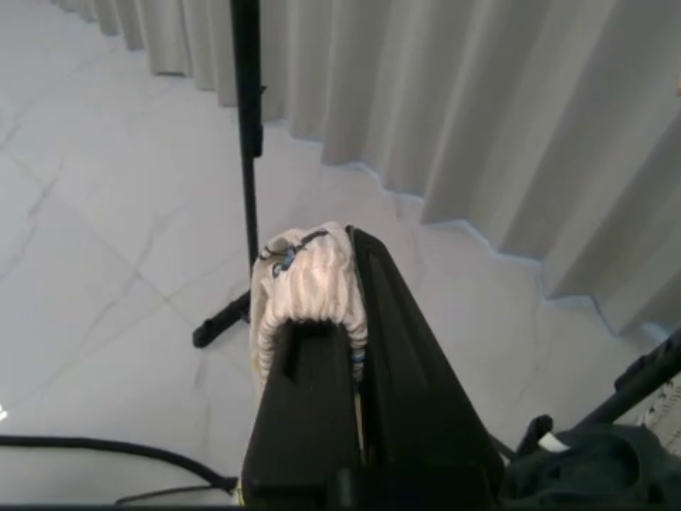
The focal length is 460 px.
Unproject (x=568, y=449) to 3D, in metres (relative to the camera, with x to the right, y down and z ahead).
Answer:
(0.273, 0.233, 0.569)

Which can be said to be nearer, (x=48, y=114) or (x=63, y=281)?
(x=63, y=281)

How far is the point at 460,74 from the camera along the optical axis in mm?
1202

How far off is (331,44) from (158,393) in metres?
1.077

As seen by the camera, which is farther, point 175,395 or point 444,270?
point 444,270

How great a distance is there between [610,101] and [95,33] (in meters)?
2.178

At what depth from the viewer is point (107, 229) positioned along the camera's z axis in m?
1.303

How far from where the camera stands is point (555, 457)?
0.578 m

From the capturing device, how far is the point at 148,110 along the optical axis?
5.678 feet

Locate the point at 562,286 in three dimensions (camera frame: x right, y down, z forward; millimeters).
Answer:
(598, 83, 1289)

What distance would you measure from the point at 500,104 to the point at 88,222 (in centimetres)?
119.9

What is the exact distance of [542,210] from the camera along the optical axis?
127.3cm

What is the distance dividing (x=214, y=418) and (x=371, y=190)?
0.895 meters

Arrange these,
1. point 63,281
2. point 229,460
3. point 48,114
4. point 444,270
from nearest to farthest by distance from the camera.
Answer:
point 229,460 < point 63,281 < point 444,270 < point 48,114

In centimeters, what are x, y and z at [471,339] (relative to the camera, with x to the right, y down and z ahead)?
(33.4, 21.7, 120.6)

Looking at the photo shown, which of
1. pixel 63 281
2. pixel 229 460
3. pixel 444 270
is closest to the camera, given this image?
pixel 229 460

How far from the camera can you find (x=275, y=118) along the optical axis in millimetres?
1757

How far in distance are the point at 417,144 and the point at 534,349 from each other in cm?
66.6

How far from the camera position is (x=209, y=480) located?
2.883ft

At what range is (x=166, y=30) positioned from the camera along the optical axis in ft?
5.927

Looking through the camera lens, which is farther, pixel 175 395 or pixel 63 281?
pixel 63 281

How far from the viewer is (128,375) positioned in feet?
3.312

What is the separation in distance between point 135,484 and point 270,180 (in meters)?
0.988
